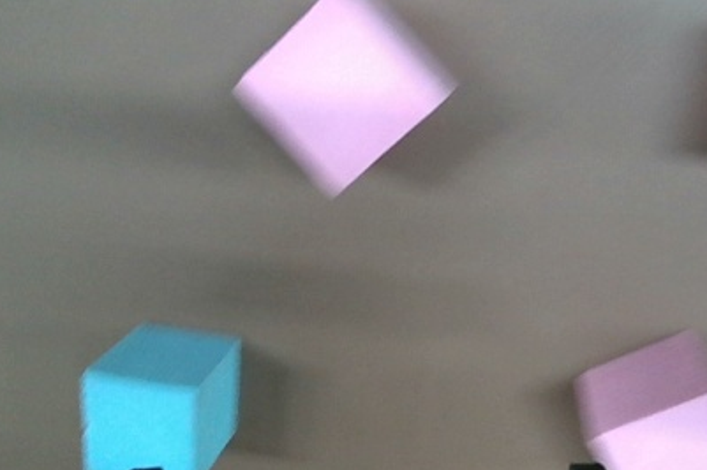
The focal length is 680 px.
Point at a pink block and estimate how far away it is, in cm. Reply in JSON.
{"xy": [346, 83], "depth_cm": 26.8}
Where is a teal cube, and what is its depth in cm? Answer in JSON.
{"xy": [161, 391], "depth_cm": 32.5}
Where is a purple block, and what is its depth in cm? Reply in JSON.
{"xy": [667, 433], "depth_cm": 29.7}
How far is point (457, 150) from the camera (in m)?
0.337
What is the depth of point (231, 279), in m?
0.372
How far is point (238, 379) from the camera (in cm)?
39.0
